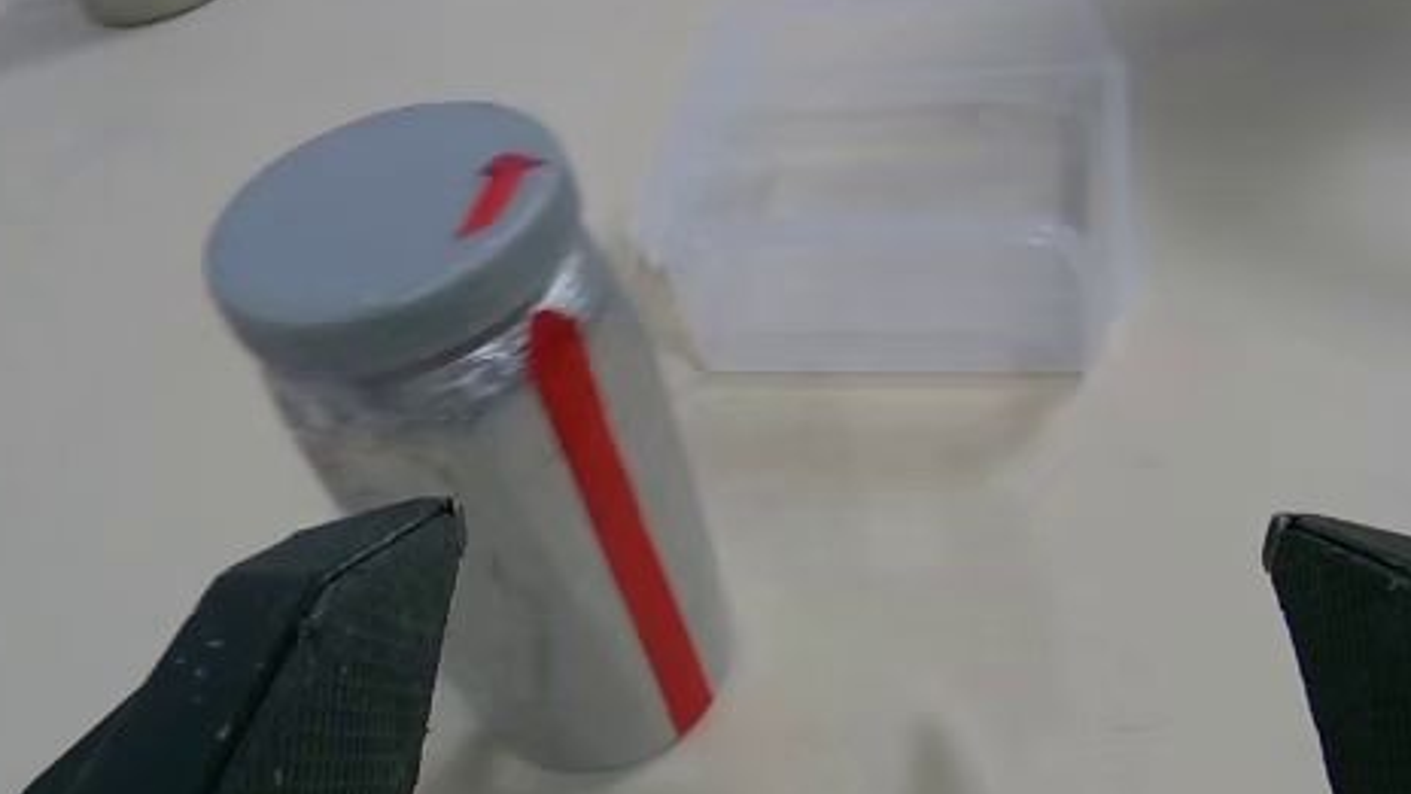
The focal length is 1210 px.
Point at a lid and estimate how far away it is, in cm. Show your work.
Location: (402, 232)
Endpoints: (230, 322), (562, 156)
Span in pixels = sqrt((562 - 230)^2 + (322 - 156)^2) = 371 px
Real span ≈ 4.6 cm
Depth = focal length * real span / span in pixels = 1210 * 4.6 / 371 = 15.0 cm
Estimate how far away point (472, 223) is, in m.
0.15
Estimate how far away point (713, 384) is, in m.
0.28
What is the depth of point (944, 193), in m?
0.31
